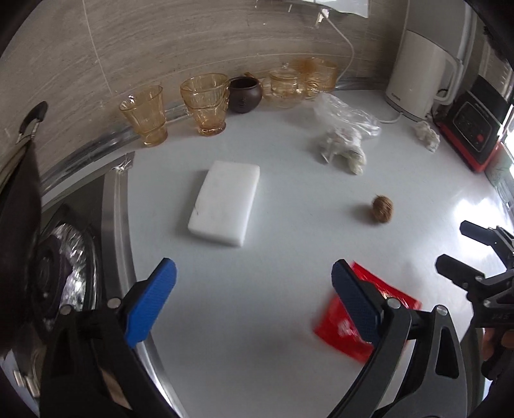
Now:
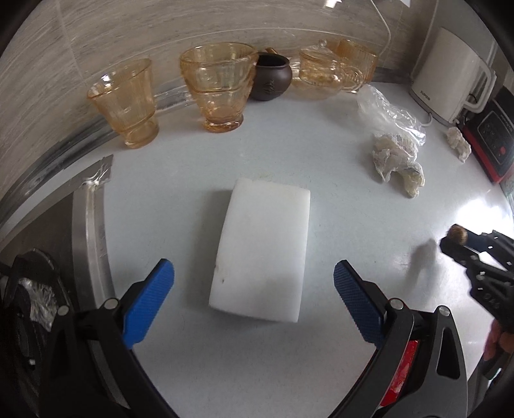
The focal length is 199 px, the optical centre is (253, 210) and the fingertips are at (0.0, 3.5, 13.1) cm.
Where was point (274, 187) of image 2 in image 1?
[235, 165]
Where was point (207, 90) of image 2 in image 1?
[199, 107]
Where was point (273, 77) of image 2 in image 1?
[245, 95]
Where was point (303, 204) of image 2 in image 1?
[253, 174]
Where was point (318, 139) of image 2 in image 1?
[278, 137]
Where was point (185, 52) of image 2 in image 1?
[184, 82]
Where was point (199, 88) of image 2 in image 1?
[194, 106]
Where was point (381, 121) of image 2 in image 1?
[331, 119]
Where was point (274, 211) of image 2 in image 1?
[233, 178]
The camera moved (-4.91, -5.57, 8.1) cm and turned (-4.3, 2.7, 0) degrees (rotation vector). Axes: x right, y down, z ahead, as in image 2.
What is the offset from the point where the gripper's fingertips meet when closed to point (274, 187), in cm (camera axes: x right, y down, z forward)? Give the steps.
Match in image 1: (235, 165)
Lens distortion: small
Without the rotation = (235, 165) rotated by (4.3, -2.7, 0) degrees = (225, 149)
Disparity in x = 225 - 274 = -49 px
Pixels from centre = 225 - 253 = -28 px
Depth = (focal length × move right - pixels from centre × move ahead) / disparity = (199 × (-4.91) - (-28) × 8.1) / (-49) = (-977.09 - (-226.8)) / (-49) = -750.29 / (-49) = 15.3 cm
Right of the camera = (x - centre x) × depth / focal length = (274 - 253) × 15.3 / 199 = 1.6 cm
Down from the camera = (y - centre y) × depth / focal length = (187 - 210) × 15.3 / 199 = -1.8 cm
From the fingertips = (right, down, depth) - fingertips = (1.6, -1.8, 15.3) - (0.0, 3.5, 13.1) = (1.6, -5.3, 2.2) cm
Between the fingers? no
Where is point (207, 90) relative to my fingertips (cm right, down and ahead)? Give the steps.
Match in image 1: (199, 107)
Lens distortion: too large to triangulate
Estimated depth ≈ 15.8 cm
Right of the camera ≈ -4.4 cm
Down from the camera ≈ -11.2 cm
From the fingertips = (right, down, depth) - fingertips = (-4.4, -11.2, 15.8) - (0.0, 3.5, 13.1) = (-4.4, -14.7, 2.7) cm
Between the fingers? no
